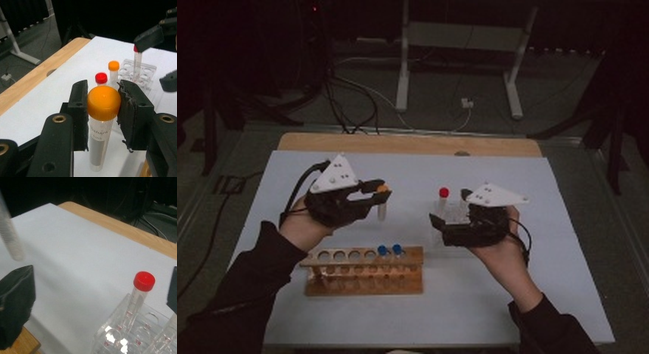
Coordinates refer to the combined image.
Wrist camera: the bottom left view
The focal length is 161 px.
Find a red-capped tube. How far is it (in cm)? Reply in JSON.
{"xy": [144, 285], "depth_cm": 16.4}
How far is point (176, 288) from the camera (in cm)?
8.4
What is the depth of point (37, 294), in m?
0.305
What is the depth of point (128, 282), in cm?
33.0
